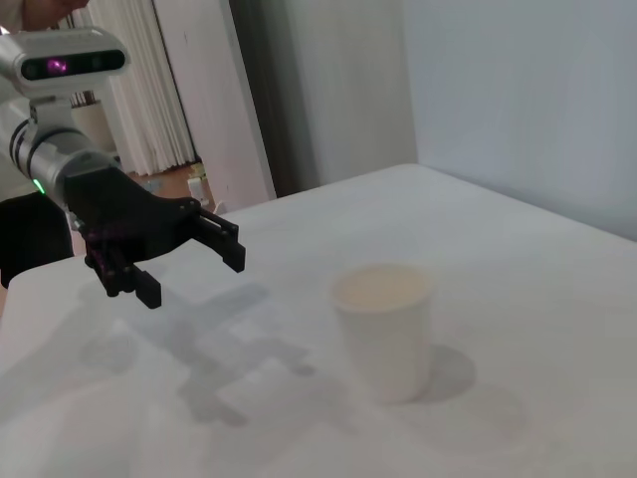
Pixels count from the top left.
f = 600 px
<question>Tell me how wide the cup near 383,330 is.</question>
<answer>5.9 centimeters.</answer>
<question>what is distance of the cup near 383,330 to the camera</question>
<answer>39.3 centimeters.</answer>
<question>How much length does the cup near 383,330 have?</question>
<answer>9.8 centimeters.</answer>
